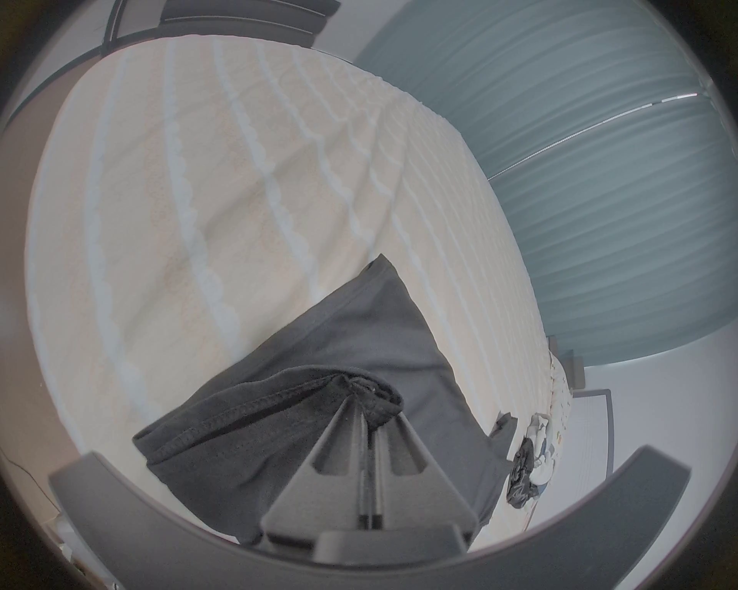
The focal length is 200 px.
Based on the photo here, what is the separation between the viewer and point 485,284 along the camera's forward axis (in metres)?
0.418

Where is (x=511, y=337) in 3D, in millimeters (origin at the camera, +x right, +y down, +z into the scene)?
(400, 118, 477)

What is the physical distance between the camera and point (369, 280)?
18.7 cm

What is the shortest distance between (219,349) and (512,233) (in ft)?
4.102

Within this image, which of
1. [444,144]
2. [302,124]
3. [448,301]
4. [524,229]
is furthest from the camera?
[524,229]

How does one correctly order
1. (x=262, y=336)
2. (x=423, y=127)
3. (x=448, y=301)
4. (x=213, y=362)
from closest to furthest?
(x=213, y=362) → (x=262, y=336) → (x=448, y=301) → (x=423, y=127)

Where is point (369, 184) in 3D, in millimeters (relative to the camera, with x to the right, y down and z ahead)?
(3, -143, 238)

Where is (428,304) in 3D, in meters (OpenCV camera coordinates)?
(0.079, 0.012, 0.258)

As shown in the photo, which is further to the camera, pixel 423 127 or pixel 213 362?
pixel 423 127

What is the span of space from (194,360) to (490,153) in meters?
1.643

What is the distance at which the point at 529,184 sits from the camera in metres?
0.967

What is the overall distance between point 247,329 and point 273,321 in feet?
0.063

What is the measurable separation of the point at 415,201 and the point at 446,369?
25.7 cm

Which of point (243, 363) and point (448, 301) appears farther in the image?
point (448, 301)

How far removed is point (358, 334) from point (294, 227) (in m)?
0.109

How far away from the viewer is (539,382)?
26.55 inches

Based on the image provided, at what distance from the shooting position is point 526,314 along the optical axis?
682mm

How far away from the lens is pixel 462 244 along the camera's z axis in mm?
386

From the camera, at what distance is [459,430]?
0.764 feet

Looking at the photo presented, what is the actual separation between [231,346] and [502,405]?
50.4cm

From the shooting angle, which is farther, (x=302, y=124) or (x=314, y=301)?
(x=302, y=124)

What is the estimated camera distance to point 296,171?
176 mm

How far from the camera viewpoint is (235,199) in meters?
0.134
